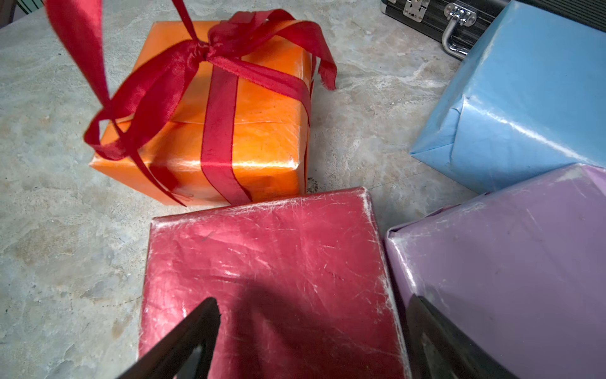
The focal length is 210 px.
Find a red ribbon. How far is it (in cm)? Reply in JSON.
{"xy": [150, 92], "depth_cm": 12.5}
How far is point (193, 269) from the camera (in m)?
0.114
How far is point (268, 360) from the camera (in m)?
0.101
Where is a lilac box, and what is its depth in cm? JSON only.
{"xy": [503, 258], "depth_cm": 11.6}
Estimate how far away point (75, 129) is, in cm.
23.4
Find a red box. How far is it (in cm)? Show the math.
Position in the image: (287, 259)
Endpoints: (141, 317), (389, 281)
Size in the image = √((389 − 141)² + (317 − 281)²) = 251 px
Actual size ≈ 12.8 cm
Depth = focal length × actual size ÷ size in the image = 210 × 12.8 ÷ 251 = 10.7 cm
